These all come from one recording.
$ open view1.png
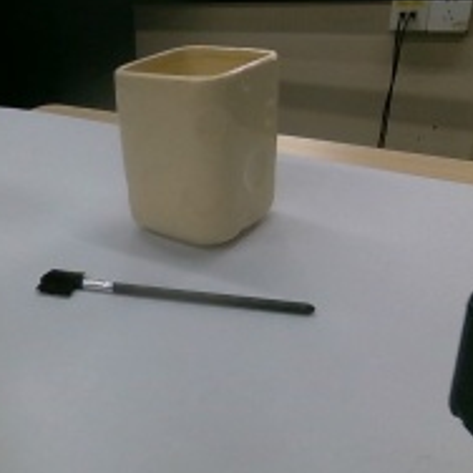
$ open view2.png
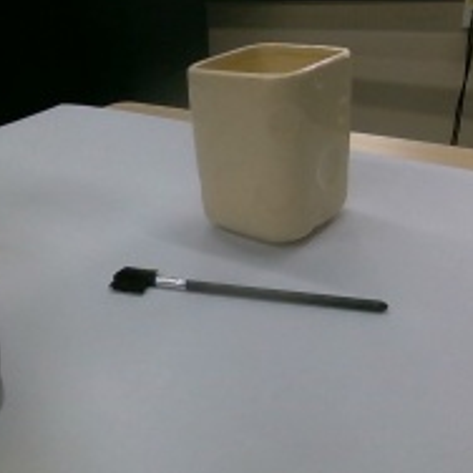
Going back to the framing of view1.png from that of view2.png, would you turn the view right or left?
right
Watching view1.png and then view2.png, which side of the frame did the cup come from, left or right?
left
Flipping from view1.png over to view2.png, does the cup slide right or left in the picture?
right
